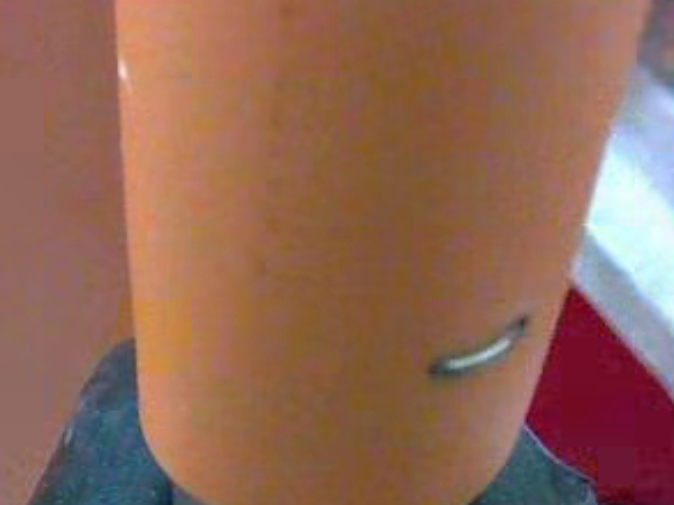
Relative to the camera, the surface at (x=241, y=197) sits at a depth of 5.6 centimeters.
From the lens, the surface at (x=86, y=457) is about 6.8 centimeters away.
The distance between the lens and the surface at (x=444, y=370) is 5.7 centimeters.
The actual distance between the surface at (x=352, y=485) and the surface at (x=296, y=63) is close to 2.5 centimeters.
